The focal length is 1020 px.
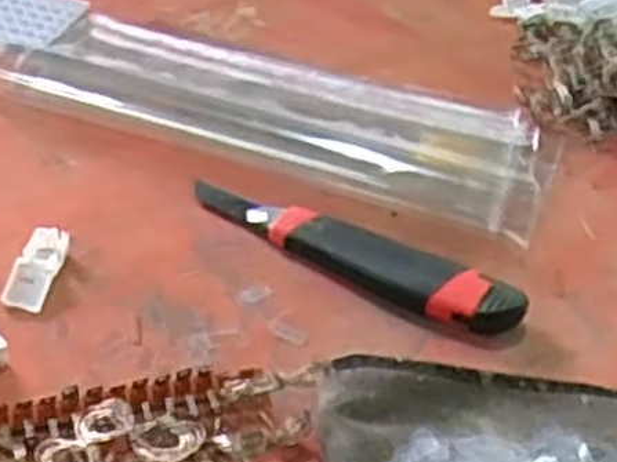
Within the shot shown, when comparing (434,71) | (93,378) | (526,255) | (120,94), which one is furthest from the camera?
(434,71)

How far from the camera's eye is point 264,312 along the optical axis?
1.685 ft

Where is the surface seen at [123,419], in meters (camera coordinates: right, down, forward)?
(-0.077, 0.079, 0.422)

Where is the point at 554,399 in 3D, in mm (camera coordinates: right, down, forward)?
(114, 78, 476)

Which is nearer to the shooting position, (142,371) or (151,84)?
(142,371)

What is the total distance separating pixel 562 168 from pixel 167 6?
33.0 cm

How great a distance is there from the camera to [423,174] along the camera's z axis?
25.11 inches

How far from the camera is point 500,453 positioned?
43.4cm

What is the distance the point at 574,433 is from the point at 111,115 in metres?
0.352

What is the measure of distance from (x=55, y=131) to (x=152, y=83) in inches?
3.58

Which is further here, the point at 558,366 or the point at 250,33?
the point at 250,33

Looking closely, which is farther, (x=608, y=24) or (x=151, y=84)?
(x=608, y=24)

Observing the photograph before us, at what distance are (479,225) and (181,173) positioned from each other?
180mm

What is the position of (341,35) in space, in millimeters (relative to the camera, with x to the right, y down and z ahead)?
(26, -155, 804)

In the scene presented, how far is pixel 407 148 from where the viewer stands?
67.5 centimetres

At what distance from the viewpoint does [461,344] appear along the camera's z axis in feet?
1.700

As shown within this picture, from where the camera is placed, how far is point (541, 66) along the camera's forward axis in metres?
0.778

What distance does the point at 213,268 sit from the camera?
1.757 feet

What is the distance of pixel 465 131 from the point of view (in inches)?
27.13

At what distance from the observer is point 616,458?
448 mm

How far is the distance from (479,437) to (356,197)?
0.671 ft

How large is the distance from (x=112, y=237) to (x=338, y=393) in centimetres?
17.0

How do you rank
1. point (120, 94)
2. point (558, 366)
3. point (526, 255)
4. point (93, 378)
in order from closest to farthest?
point (93, 378) → point (558, 366) → point (526, 255) → point (120, 94)
